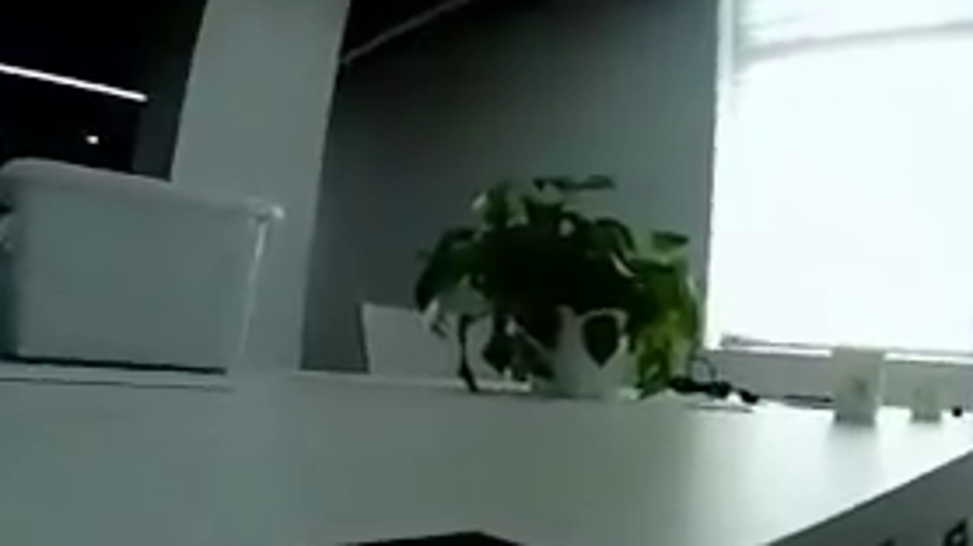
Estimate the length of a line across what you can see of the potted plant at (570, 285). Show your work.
Real size ≈ 39.1 cm
Opposite edges: (418, 285), (694, 285)
Apparent size = 694 − 418 = 276 px
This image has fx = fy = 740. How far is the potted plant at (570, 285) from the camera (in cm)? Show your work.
Depth = focal length × real size / apparent size = 740 × 39.1 / 276 = 104.8 cm
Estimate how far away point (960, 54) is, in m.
2.102
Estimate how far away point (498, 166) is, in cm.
338.7
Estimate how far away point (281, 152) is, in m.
2.965
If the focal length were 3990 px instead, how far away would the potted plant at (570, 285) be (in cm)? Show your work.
Depth = focal length × real size / apparent size = 3990 × 39.1 / 276 = 565.2 cm
